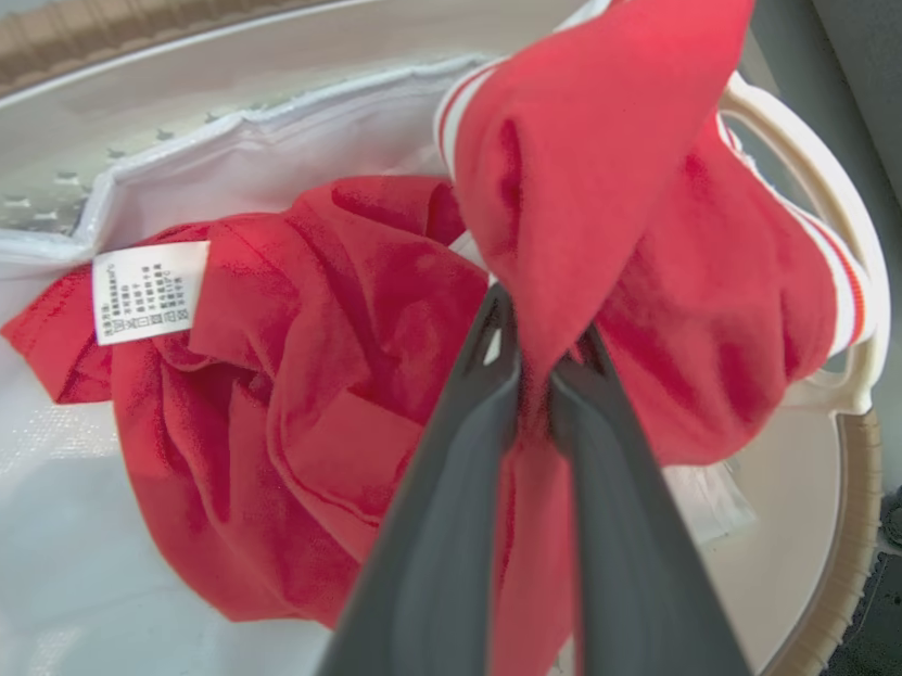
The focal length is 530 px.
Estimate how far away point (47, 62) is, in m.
0.100
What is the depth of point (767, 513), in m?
0.195
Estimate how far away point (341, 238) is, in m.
0.178
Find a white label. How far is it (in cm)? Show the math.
Position in the image: (150, 290)
Endpoints: (147, 247), (157, 335)
Size in the image = sqrt((157 - 147)**2 + (335 - 247)**2) = 89 px
Real size ~ 2.8 cm
Distance = focal length * real size / size in the image = 530 * 2.8 / 89 = 16.7 cm
